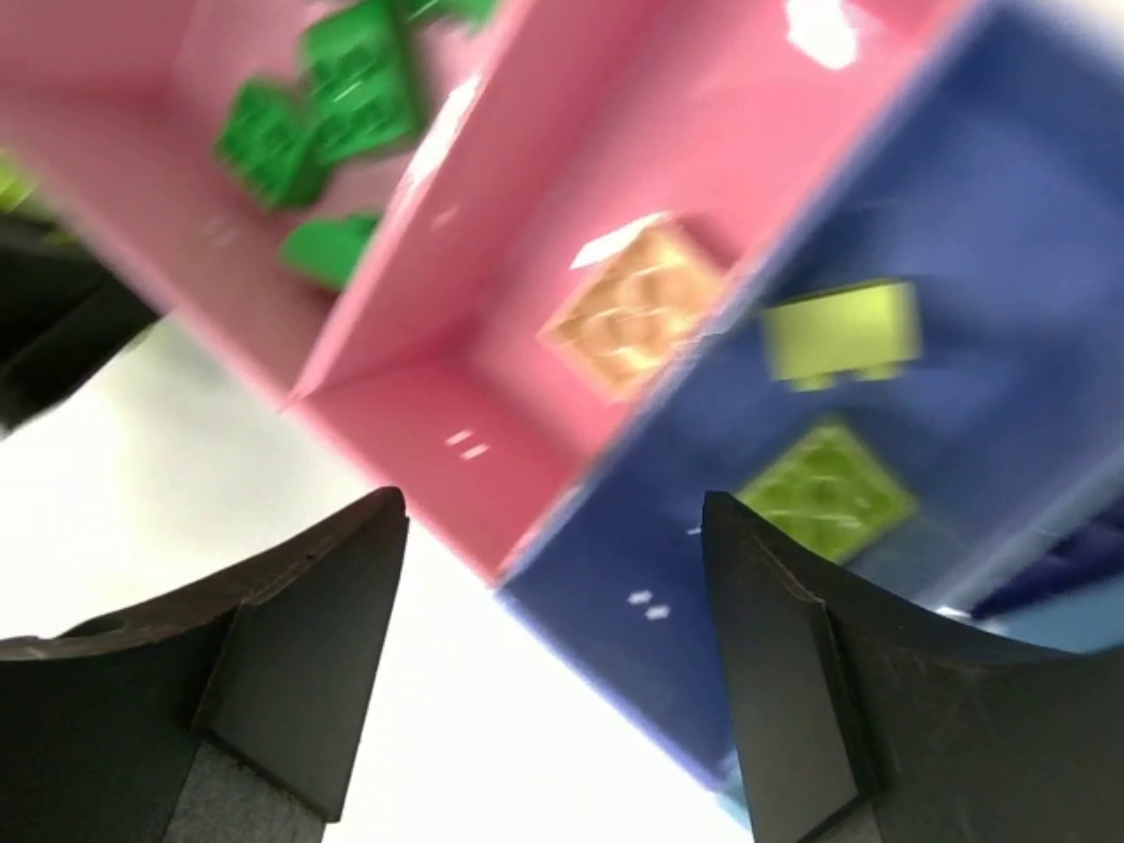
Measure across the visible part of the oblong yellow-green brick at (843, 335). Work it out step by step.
True size: about 2.2 cm
Edge pixels: (836, 293), (849, 372)
Size in the image = sqrt((849 - 836)^2 + (372 - 293)^2) = 80 px
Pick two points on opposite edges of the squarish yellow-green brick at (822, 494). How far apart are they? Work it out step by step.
True size: about 3.6 cm
Edge pixels: (784, 453), (868, 544)
Size in the image = sqrt((868 - 784)^2 + (544 - 453)^2) = 124 px
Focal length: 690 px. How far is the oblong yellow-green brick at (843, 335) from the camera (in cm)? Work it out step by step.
Distance from the camera = focal length * true size / size in the image = 690 * 2.2 / 80 = 19.0 cm
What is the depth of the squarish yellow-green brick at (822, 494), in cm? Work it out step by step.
Distance from the camera = focal length * true size / size in the image = 690 * 3.6 / 124 = 20.0 cm
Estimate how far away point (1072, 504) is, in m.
0.133
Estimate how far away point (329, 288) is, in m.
0.239
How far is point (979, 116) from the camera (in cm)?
17.4
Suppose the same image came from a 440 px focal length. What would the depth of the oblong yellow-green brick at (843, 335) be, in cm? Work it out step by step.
Distance from the camera = focal length * true size / size in the image = 440 * 2.2 / 80 = 12.1 cm
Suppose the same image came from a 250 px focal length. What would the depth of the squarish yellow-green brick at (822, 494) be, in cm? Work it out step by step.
Distance from the camera = focal length * true size / size in the image = 250 * 3.6 / 124 = 7.3 cm
